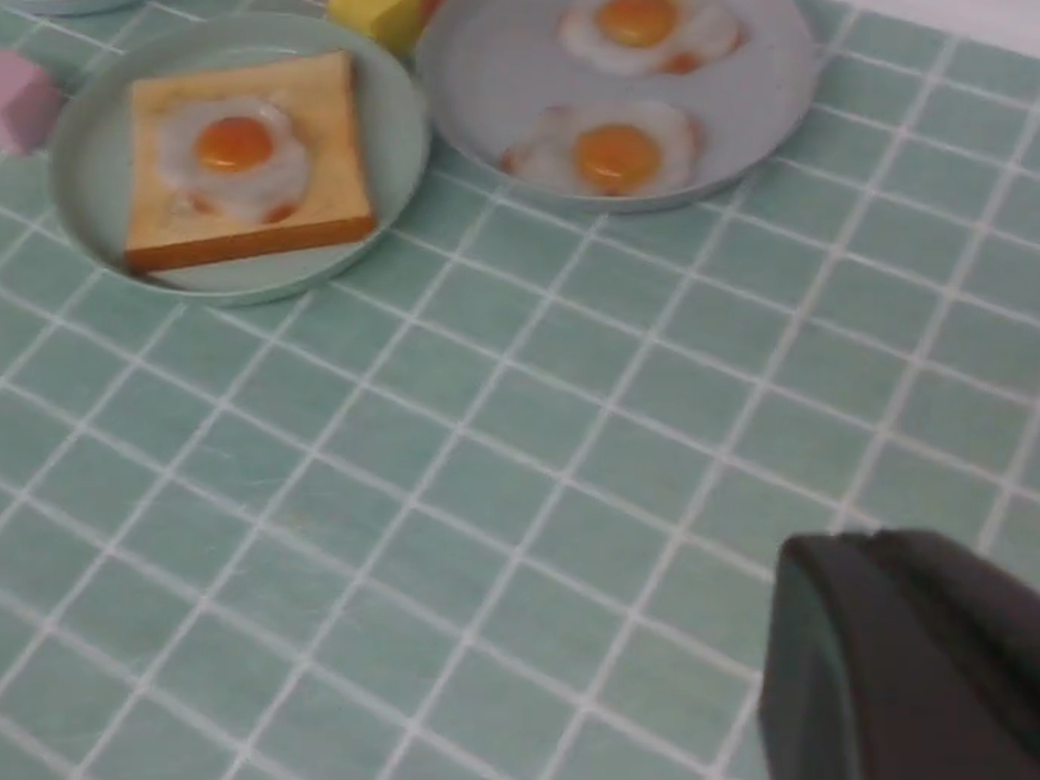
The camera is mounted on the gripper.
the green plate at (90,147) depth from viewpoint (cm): 69.0
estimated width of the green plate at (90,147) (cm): 18.5
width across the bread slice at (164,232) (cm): 10.9
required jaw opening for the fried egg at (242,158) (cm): 7.5
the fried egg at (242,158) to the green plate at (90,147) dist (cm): 9.2
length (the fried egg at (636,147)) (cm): 8.7
